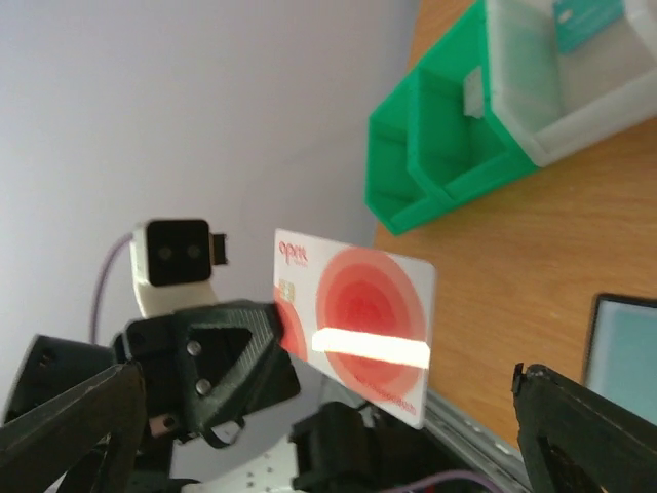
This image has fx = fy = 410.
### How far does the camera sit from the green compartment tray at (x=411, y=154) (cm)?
45.7cm

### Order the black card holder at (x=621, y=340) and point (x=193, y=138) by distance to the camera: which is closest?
The black card holder at (x=621, y=340)

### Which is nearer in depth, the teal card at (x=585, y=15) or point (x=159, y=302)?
Point (x=159, y=302)

